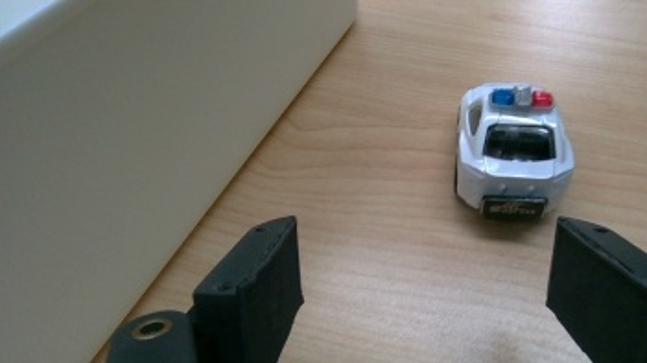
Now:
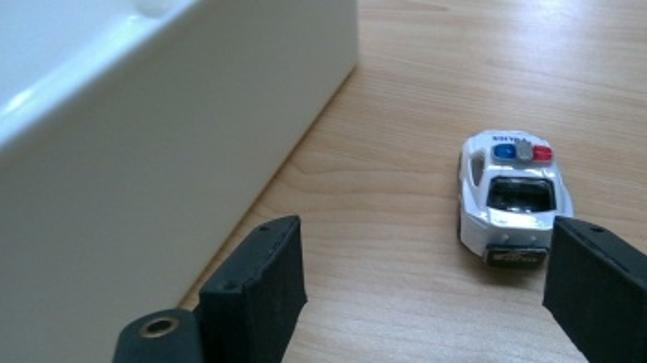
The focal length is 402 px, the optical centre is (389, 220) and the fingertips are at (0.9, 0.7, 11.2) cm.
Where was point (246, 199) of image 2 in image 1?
[238, 158]
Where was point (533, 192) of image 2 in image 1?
[532, 141]
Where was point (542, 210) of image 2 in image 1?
[541, 159]
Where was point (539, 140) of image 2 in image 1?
[540, 89]
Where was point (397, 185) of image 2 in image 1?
[394, 140]
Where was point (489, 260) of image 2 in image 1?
[485, 212]
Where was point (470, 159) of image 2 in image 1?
[468, 110]
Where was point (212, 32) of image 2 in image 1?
out of view
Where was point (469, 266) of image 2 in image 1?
[466, 220]
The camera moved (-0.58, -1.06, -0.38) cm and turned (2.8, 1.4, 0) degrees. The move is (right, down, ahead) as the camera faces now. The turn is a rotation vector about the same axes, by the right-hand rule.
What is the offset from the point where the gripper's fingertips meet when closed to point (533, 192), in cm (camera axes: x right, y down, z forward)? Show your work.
In image 1: (532, 141)
Lens distortion: small
With the camera's turn undone = (532, 141) rotated by (-2.8, -1.4, 0) degrees = (520, 162)
Parallax in y = 162 - 192 = -30 px
Pixels from centre = 162 - 220 = -58 px
Depth = (focal length · move down - pixels from centre · move ahead) / parallax = (402 · (-1.06) - (-58) · (-0.38)) / (-30) = (-426.12 - 22.04) / (-30) = -448.16 / (-30) = 14.9 cm
Right of the camera = (x - centre x) · depth / focal length = (533 - 389) · 14.9 / 402 = 5.3 cm
Down from the camera = (y - centre y) · depth / focal length = (192 - 220) · 14.9 / 402 = -1.0 cm
From the fingertips = (right, down, depth) - fingertips = (5.3, -1.0, 14.9) - (0.9, 0.7, 11.2) = (4.4, -1.7, 3.7) cm
Between the fingers? no
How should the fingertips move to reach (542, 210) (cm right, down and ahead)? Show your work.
In image 1: (541, 159)
Lens distortion: small
With the camera's turn undone = (541, 159) rotated by (-2.8, -1.4, 0) degrees = (529, 179)
Parallax in y = 179 - 210 = -31 px
Pixels from centre = 179 - 220 = -41 px
Depth = (focal length · move down - pixels from centre · move ahead) / parallax = (402 · (-1.06) - (-41) · (-0.38)) / (-31) = (-426.12 - 15.58) / (-31) = -441.7 / (-31) = 14.2 cm
Right of the camera = (x - centre x) · depth / focal length = (542 - 389) · 14.2 / 402 = 5.4 cm
Down from the camera = (y - centre y) · depth / focal length = (210 - 220) · 14.2 / 402 = -0.4 cm
From the fingertips = (right, down, depth) - fingertips = (5.4, -0.4, 14.2) - (0.9, 0.7, 11.2) = (4.5, -1.1, 3.0) cm
Between the fingers? no
